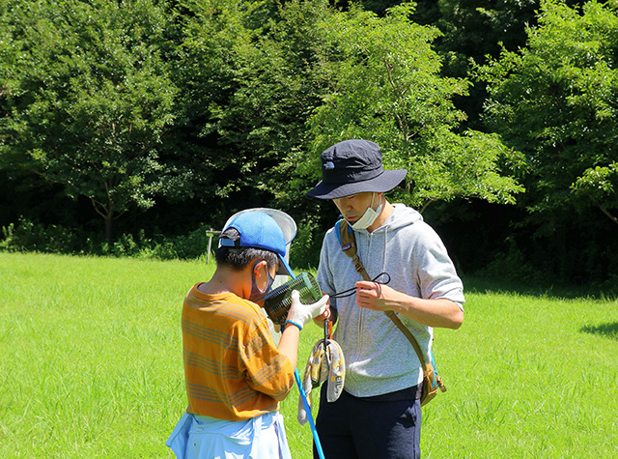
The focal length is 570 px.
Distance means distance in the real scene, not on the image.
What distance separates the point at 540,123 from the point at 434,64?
10.4 ft

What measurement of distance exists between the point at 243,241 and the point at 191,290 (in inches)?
10.4

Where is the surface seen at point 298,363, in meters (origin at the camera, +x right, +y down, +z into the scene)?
(-0.11, 1.39, 5.89)

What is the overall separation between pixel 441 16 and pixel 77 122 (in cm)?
1256

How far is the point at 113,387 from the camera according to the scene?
4965 mm

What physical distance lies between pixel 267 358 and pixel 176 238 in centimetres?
2005

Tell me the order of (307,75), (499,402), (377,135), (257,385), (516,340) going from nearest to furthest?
1. (257,385)
2. (499,402)
3. (516,340)
4. (377,135)
5. (307,75)

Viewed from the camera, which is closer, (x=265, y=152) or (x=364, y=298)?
(x=364, y=298)

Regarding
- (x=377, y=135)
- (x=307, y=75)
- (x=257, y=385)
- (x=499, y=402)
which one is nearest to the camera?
(x=257, y=385)

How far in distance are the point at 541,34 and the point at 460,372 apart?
10.5 meters

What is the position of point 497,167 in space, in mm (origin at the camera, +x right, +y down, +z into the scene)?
(4369, -1430, 13141)

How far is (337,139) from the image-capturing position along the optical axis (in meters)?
13.0

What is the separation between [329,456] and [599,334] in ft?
23.3

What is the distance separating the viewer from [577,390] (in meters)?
5.15

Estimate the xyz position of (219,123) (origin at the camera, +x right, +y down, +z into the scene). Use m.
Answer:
(-3.15, -3.75, 20.03)

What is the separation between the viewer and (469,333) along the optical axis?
7.70 metres

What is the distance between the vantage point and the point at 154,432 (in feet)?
13.7

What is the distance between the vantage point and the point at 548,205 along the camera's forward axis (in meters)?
13.1

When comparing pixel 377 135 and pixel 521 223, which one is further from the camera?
pixel 521 223

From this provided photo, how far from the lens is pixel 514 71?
14930 mm

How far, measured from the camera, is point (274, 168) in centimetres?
1897

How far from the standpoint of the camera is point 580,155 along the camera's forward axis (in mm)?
12750

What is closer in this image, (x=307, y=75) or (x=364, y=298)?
(x=364, y=298)
